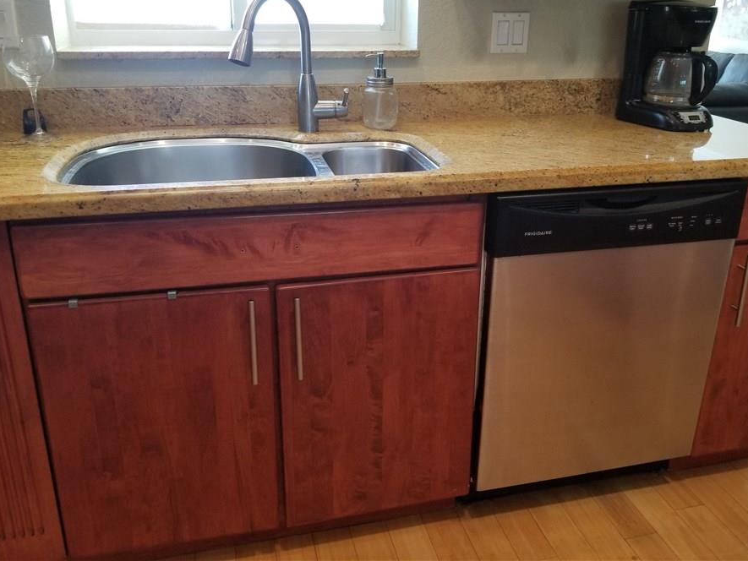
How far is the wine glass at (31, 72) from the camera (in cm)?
155.9
